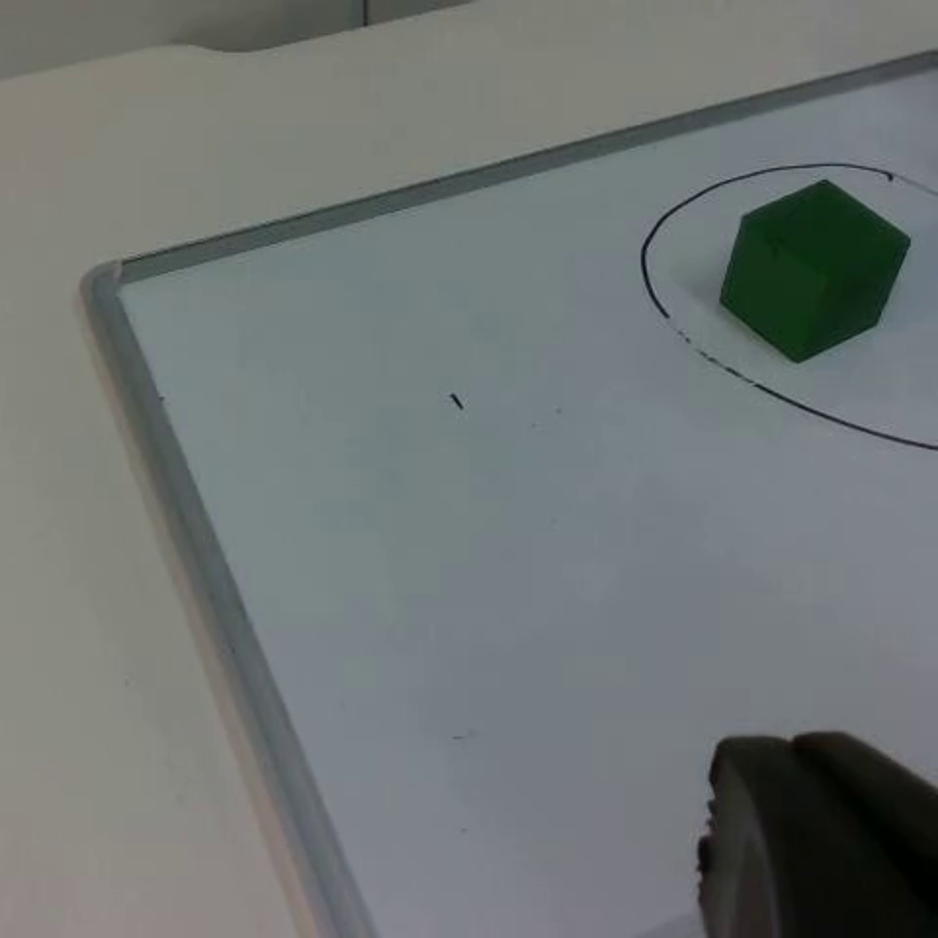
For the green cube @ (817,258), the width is 8 cm.
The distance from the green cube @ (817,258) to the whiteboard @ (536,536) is 17 cm.
